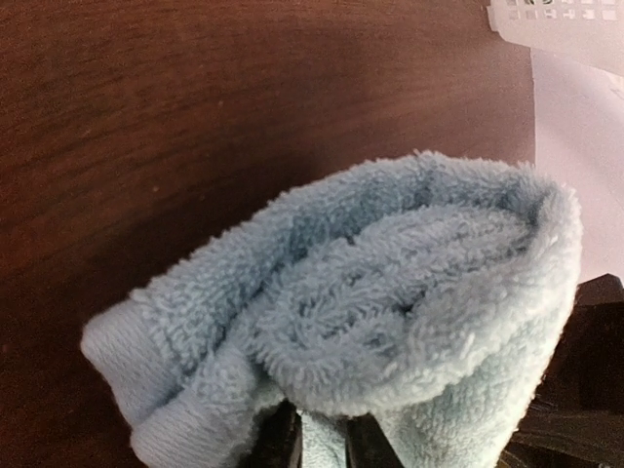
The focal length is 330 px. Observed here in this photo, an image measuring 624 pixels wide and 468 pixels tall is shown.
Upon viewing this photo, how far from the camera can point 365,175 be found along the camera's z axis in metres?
0.076

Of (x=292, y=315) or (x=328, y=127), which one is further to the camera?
(x=328, y=127)

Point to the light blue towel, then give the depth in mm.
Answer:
[370,322], 59 mm

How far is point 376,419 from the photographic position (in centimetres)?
7.7

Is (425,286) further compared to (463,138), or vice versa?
(463,138)

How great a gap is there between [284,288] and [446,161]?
0.161 feet

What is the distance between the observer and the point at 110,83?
0.154ft

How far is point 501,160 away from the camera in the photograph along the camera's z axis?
243 mm

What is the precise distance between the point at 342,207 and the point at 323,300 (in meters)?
0.023

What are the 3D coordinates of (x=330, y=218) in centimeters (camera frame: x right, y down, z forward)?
(0.2, -0.6, 7.5)

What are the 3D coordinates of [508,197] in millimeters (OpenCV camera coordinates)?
(44, -11, 67)

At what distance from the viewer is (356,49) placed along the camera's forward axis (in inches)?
3.62

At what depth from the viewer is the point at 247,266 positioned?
0.067m

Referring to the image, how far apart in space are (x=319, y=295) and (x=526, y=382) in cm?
4.9

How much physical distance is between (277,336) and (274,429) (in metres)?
0.027

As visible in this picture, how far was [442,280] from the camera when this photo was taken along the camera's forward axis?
0.060 metres

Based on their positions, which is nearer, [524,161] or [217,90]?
[217,90]

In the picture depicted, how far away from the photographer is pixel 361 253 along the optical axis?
6.9 cm
